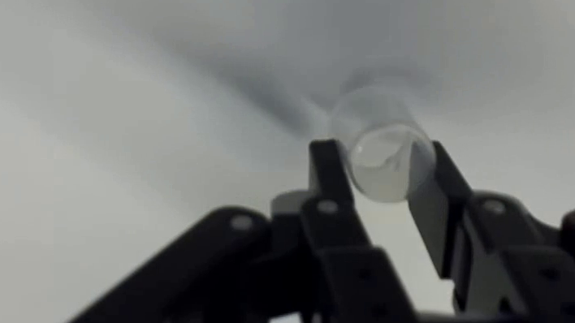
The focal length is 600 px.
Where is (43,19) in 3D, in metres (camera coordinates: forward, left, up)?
(0.199, 0.084, 0.049)

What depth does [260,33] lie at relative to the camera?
20.2cm

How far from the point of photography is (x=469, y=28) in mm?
203

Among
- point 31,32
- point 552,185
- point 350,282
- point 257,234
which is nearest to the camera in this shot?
point 350,282

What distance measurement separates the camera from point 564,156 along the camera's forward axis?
21.9 cm

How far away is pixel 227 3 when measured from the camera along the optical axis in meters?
0.199

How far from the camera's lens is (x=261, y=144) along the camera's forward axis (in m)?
0.216

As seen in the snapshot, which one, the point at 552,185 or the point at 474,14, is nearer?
the point at 474,14

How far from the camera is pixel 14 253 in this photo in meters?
0.230

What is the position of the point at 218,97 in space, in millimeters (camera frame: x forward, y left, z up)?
(210, 24, 23)

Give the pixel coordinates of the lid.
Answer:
(373, 114)

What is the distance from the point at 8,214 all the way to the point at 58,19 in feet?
0.257

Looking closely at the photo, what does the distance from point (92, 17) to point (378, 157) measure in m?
0.110

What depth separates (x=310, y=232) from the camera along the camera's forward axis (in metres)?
0.120

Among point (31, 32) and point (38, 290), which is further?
point (38, 290)

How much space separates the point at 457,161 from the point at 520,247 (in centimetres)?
11.4

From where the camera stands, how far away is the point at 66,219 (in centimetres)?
22.6

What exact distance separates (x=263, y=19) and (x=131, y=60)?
4.8cm
